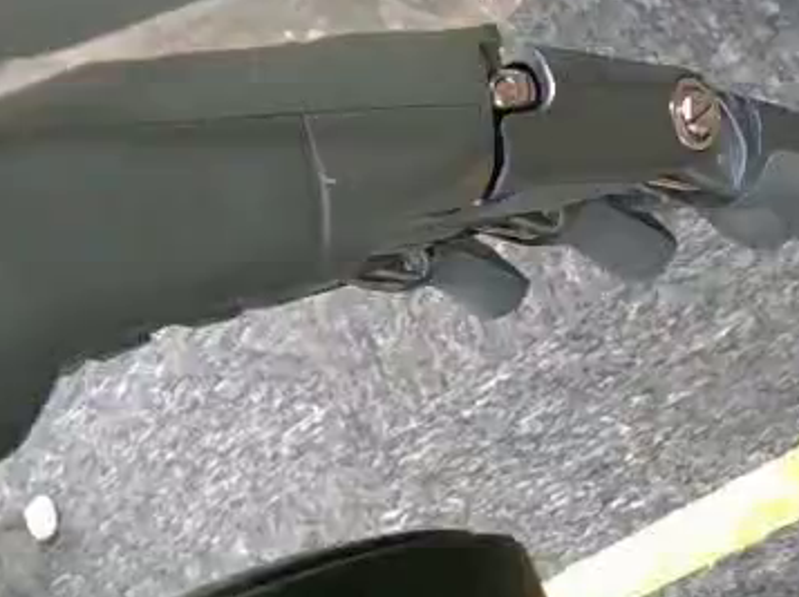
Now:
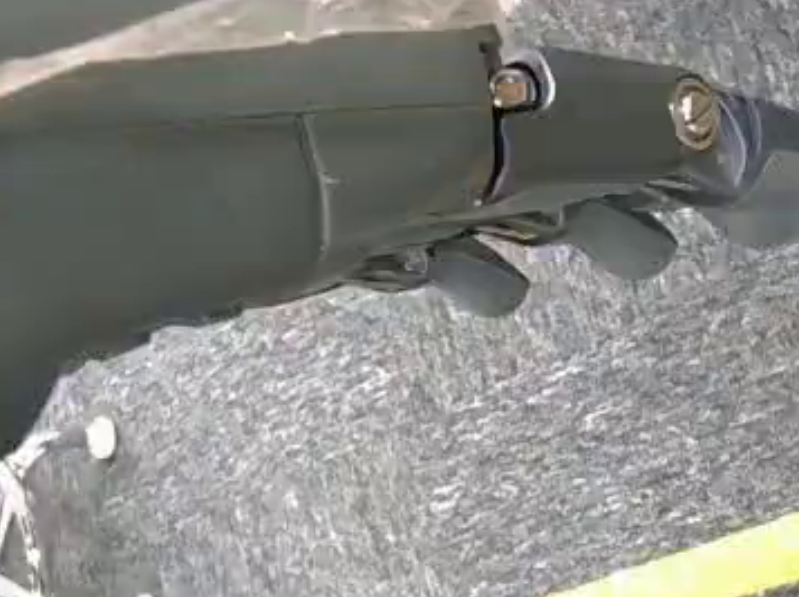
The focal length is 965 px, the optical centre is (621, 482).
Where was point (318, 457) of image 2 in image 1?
[263, 502]
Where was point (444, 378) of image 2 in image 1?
[378, 405]
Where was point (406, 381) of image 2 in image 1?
[340, 413]
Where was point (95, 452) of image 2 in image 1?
[36, 534]
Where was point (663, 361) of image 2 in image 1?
[588, 355]
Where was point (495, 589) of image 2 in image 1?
out of view
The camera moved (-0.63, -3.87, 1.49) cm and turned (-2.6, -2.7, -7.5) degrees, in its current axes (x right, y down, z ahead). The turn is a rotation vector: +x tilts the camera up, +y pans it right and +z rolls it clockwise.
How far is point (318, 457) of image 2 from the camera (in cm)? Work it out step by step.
In image 1: (263, 502)
Lens distortion: small
With the camera's turn undone = (263, 502) rotated by (2.6, 2.7, 7.5) degrees = (317, 415)
Disparity in y = 415 - 457 = -42 px
Pixels from centre = 415 - 482 = -67 px
Depth = (focal length * move down - pixels from centre * move ahead) / disparity = (965 * (-3.87) - (-67) * 1.49) / (-42) = (-3734.55 - (-99.83)) / (-42) = -3634.72 / (-42) = 86.5 cm
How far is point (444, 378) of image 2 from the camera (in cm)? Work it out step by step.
In image 1: (378, 405)
Lens distortion: small
With the camera's turn undone = (378, 405) rotated by (2.6, 2.7, 7.5) degrees = (439, 334)
Disparity in y = 334 - 378 = -44 px
Pixels from centre = 334 - 482 = -148 px
Depth = (focal length * move down - pixels from centre * move ahead) / disparity = (965 * (-3.87) - (-148) * 1.49) / (-44) = (-3734.55 - (-220.52)) / (-44) = -3514.03 / (-44) = 79.9 cm
